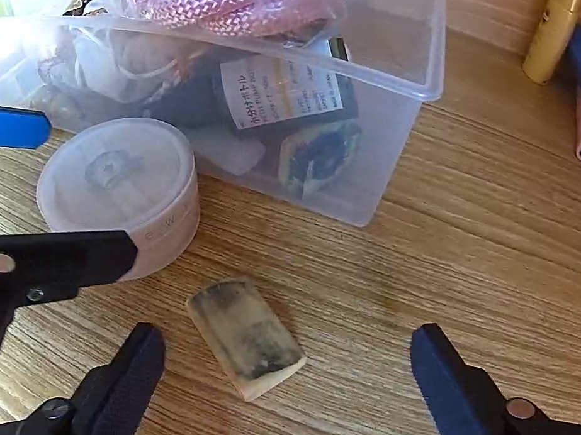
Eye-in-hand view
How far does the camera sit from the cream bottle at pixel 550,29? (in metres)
It's roughly 0.233m from the lens.
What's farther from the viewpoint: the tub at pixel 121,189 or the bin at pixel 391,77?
Farther: the tub
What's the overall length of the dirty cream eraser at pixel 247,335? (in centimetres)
It's about 4.1cm long.
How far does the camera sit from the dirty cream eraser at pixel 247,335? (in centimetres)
The depth is 12.0cm.
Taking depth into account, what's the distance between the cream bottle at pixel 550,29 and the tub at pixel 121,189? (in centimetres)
I get 33.1cm.
